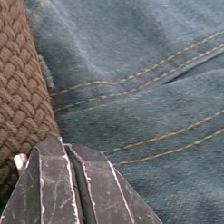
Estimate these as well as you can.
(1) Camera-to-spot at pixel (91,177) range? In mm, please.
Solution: about 75 millimetres
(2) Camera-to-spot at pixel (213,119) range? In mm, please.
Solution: about 135 millimetres
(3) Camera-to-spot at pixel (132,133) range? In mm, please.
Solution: about 123 millimetres
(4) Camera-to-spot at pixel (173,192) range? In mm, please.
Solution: about 113 millimetres
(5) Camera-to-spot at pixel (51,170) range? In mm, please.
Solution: about 73 millimetres
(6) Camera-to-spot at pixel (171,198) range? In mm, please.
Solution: about 112 millimetres
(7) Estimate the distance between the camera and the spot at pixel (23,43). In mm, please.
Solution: about 105 millimetres
